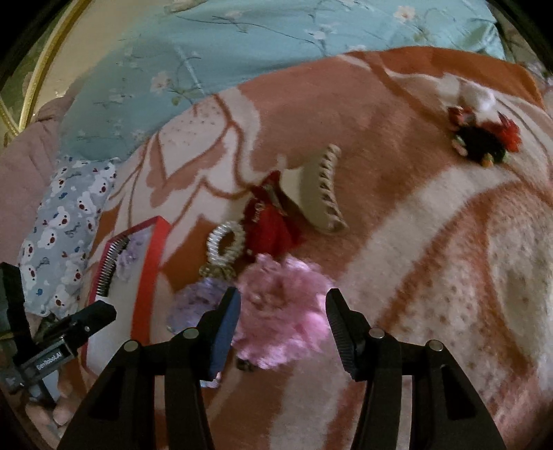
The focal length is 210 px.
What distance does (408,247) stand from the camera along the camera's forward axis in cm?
14.6

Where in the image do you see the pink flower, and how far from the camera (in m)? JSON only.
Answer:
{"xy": [283, 312], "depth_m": 0.126}

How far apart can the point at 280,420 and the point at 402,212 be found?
0.19m

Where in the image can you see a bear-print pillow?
[66, 225]

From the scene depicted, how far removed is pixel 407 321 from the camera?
0.395ft

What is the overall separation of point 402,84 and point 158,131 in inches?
21.02

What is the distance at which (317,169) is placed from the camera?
0.21 metres

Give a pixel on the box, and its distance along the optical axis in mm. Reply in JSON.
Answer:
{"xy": [152, 263], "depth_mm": 271}

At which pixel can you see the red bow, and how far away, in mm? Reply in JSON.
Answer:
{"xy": [270, 222], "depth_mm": 209}

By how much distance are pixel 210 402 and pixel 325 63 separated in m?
0.54

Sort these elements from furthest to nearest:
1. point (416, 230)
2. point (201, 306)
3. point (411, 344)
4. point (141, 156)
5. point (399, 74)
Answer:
point (141, 156) > point (399, 74) > point (201, 306) > point (416, 230) > point (411, 344)

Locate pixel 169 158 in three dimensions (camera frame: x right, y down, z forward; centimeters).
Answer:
(-24.6, -17.7, 40.6)

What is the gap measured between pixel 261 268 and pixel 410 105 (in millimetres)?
283

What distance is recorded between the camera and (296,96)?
313 millimetres

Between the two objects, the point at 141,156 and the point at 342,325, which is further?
the point at 141,156

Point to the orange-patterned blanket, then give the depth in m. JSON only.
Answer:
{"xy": [449, 242], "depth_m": 0.129}

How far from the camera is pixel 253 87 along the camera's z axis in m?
0.33

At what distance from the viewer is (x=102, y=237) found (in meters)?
0.44

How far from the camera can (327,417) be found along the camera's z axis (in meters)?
0.10

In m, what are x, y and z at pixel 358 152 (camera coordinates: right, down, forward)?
(0.090, -0.097, 0.217)

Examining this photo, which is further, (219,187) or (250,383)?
(219,187)

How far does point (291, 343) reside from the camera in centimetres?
11.9
